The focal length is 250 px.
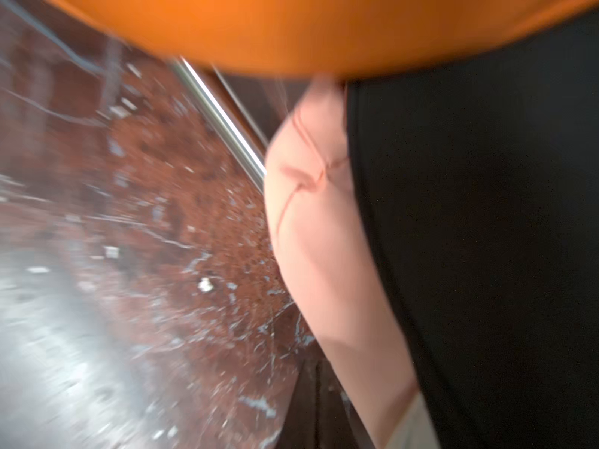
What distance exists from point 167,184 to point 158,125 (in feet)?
0.09

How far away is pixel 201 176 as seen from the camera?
13.2 cm

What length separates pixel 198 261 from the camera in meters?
0.13

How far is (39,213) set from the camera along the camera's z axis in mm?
113

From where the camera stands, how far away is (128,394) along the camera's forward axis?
118mm

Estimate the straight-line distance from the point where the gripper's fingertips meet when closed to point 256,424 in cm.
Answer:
6.8

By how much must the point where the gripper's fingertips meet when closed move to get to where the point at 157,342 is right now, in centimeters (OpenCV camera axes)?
(-7.3, 0.1, 2.8)

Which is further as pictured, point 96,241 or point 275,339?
point 275,339

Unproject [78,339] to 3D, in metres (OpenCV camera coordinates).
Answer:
(-0.095, 0.046, 0.114)

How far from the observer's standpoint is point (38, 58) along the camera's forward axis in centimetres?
11.5

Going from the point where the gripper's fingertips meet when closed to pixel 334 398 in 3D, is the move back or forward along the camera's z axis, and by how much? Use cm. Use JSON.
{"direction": "back", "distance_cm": 2.3}

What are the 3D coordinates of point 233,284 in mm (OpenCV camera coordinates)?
(-34, 29, 134)

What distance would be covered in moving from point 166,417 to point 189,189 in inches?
4.01

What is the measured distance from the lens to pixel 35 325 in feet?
0.36

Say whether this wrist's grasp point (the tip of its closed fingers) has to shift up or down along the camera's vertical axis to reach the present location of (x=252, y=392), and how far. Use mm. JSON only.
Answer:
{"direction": "down", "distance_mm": 31}

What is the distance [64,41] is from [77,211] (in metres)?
0.07

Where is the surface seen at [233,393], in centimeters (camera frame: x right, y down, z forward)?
(-3.3, 8.1, 13.1)

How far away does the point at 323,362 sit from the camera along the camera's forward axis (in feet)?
0.29

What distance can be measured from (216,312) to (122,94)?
0.351ft

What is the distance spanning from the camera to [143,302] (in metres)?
0.12

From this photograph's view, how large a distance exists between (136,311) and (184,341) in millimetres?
26

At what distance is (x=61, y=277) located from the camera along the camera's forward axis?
11.4 centimetres

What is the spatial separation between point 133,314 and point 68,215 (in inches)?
1.92
